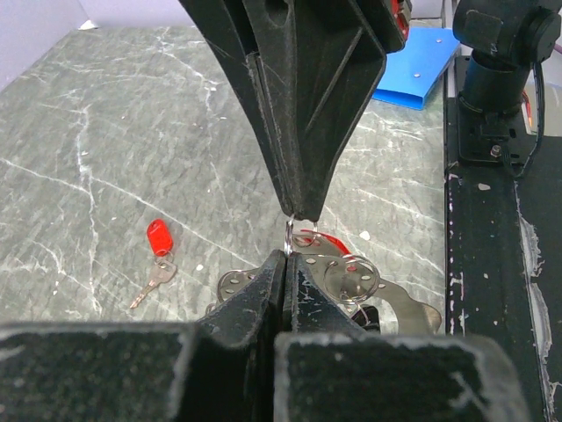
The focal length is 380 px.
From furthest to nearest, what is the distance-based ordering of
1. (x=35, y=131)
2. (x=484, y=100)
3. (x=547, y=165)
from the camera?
(x=35, y=131)
(x=484, y=100)
(x=547, y=165)

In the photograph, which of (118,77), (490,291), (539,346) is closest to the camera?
(539,346)

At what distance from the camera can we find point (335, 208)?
1.254ft

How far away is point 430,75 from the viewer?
46.0cm

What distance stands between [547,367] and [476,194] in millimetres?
165

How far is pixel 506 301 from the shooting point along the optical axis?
0.290 m

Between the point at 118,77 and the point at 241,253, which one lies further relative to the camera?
the point at 118,77

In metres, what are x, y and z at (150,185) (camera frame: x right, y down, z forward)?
(-0.152, -0.030, 0.455)

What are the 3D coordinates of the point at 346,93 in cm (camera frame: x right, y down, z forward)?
(2.8, -5.1, 16.2)

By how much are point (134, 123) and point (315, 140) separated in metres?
0.452

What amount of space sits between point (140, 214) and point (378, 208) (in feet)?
0.845

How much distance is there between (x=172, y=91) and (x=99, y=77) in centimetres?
15.6

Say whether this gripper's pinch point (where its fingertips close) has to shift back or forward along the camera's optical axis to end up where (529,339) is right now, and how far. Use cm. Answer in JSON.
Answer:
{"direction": "forward", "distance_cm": 12.0}

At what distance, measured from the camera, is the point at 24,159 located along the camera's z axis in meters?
0.530

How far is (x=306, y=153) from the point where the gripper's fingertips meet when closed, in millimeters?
41

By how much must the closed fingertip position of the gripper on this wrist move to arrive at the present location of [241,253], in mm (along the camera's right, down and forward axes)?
(-40, 23, 220)

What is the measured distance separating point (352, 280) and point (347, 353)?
127mm

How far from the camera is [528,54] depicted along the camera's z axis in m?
0.331

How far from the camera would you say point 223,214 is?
40.5 centimetres

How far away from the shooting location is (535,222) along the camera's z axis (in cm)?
32.6

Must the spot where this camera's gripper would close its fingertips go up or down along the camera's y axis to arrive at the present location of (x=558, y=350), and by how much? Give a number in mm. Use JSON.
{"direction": "down", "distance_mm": 83}

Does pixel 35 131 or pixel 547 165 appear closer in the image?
pixel 547 165

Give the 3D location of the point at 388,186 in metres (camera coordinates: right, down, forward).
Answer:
(0.112, -0.025, 0.388)

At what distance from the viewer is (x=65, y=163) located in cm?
50.9

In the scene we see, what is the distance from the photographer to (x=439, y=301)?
0.303 m

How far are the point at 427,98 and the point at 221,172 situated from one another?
0.271 meters

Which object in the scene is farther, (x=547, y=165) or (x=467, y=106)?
(x=467, y=106)
